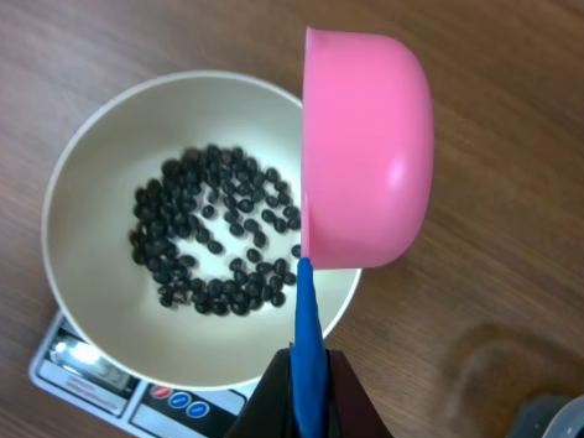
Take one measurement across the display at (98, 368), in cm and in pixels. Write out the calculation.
Physical size ≈ 5.8 cm
Edge pixels: (52, 343), (126, 383)
Size in pixels = √((126 − 52)² + (383 − 343)²) = 84 px
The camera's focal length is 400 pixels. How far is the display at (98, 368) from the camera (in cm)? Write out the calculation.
Depth = focal length × physical size / size in pixels = 400 × 5.8 / 84 = 27.6 cm
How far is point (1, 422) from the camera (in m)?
0.288
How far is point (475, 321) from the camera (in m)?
0.323
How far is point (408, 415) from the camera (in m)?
0.312
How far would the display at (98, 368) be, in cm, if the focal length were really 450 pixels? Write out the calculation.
Depth = focal length × physical size / size in pixels = 450 × 5.8 / 84 = 31.1 cm
